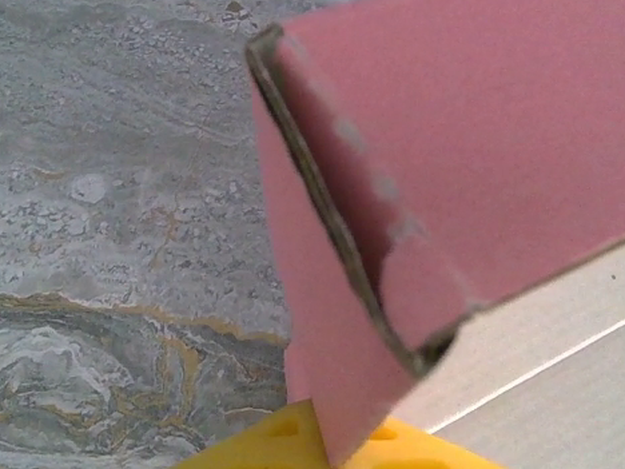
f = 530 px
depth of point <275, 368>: 15.4 centimeters
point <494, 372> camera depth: 16.4 centimeters
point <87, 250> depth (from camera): 16.0 centimeters
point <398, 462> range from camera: 7.0 centimeters
